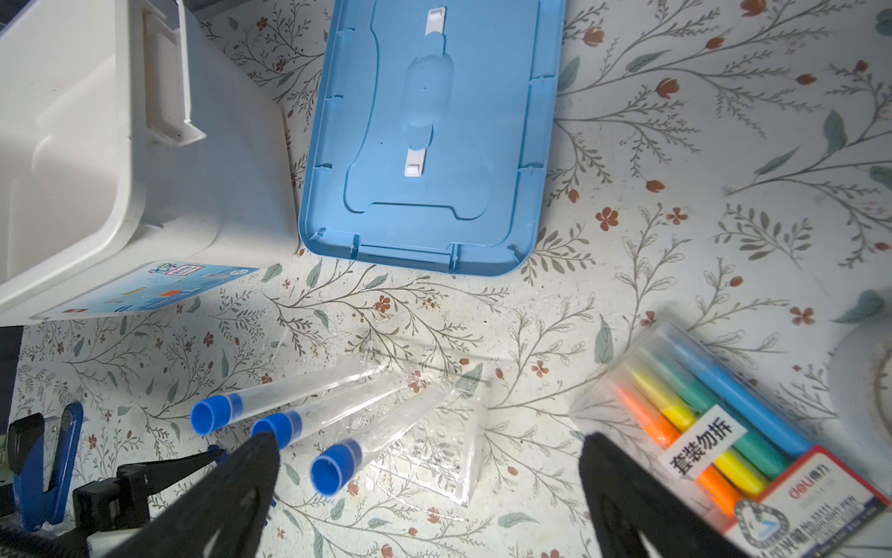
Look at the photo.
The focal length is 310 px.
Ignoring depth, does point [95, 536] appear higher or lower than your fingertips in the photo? lower
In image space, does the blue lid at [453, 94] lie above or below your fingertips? above
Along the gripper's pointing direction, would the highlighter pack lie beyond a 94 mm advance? no
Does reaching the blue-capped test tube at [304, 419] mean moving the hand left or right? left
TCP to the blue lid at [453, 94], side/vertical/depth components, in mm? 27 right, then 95 up, then 280 forward
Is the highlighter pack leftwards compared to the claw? no
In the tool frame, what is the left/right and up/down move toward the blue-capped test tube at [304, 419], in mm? 61 left, then 44 down
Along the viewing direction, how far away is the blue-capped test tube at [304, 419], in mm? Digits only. 156
